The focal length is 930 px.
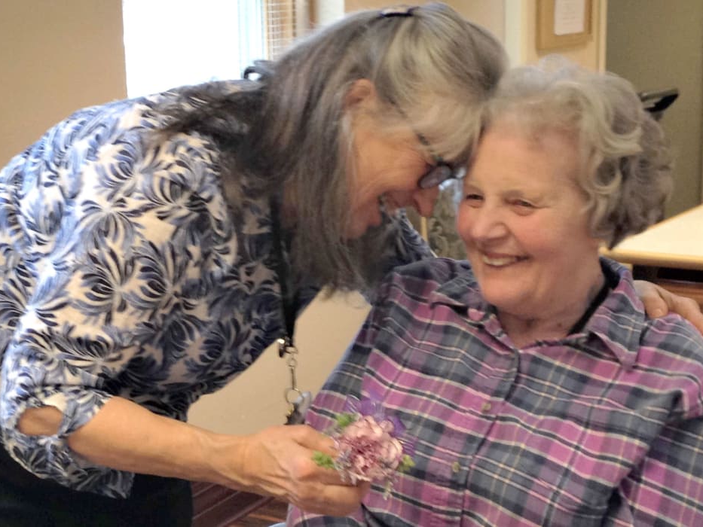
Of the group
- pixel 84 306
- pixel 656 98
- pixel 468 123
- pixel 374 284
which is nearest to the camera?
pixel 84 306

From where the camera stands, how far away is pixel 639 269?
14.8 feet

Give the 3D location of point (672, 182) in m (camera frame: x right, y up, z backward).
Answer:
(0.53, 0.13, -1.53)

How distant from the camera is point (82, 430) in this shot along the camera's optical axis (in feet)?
3.89

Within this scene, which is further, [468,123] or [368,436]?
[468,123]

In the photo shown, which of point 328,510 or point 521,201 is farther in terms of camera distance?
point 521,201

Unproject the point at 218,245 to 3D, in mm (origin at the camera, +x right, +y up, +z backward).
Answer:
(-186, 26, -1311)

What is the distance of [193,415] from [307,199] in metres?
1.64

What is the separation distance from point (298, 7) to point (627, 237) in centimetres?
205

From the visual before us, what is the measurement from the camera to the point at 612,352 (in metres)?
1.45

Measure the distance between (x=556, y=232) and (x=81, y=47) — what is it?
1352mm

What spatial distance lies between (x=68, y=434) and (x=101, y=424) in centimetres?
4

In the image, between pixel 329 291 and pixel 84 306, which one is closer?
pixel 84 306

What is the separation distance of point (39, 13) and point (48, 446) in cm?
127

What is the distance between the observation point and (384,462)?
46.5 inches

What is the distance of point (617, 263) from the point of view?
5.36ft

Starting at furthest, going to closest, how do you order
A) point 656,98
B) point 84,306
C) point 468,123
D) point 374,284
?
point 656,98 > point 374,284 > point 468,123 > point 84,306

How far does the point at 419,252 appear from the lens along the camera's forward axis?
1805 millimetres

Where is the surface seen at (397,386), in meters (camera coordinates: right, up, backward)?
(0.08, -0.21, -1.59)

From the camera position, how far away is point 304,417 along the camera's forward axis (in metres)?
1.63

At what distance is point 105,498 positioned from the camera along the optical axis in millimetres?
1512

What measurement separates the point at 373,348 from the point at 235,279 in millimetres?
365

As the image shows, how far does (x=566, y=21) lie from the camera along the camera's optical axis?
4385mm
